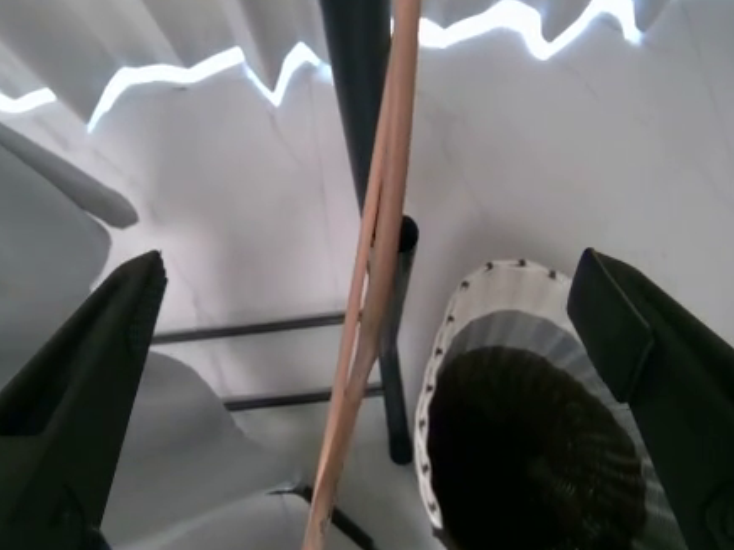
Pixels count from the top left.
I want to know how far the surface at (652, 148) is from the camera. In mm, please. 1112 millimeters.
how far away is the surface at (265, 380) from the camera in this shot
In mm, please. 1049 millimeters.
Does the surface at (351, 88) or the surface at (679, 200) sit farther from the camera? The surface at (679, 200).
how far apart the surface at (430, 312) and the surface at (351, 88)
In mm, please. 875 millimeters.
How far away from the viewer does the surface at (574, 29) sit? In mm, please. 1173 millimeters.
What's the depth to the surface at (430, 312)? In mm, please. 1064 millimeters.
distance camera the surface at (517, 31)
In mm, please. 1174 millimeters.
